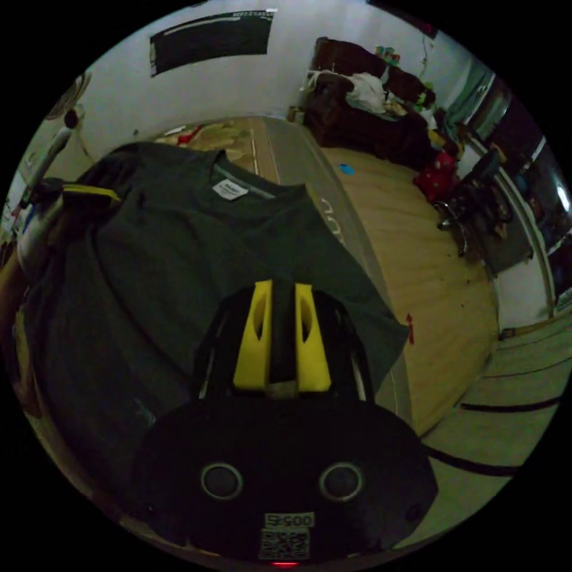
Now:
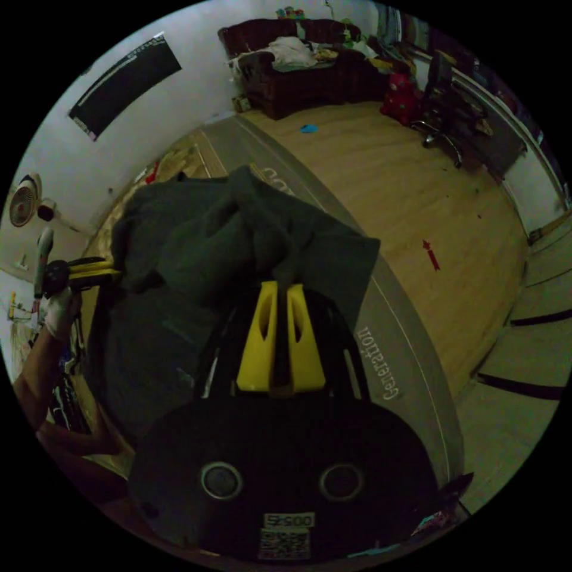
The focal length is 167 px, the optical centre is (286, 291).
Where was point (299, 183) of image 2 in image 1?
[351, 234]
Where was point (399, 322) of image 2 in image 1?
[396, 406]
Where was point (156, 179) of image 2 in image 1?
[190, 143]
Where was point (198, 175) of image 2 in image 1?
[242, 163]
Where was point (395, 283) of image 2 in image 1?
[404, 370]
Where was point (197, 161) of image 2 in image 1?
[246, 148]
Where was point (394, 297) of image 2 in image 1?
[399, 383]
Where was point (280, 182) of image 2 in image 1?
[334, 224]
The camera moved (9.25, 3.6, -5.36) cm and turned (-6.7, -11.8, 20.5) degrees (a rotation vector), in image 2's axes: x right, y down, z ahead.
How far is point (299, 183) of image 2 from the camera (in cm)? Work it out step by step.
Match in image 1: (351, 234)
Lens distortion: too large to triangulate
Depth ≈ 28.2 cm
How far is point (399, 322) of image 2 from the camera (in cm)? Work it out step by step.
Match in image 1: (396, 406)
Lens distortion: too large to triangulate
Depth ≈ 22.0 cm
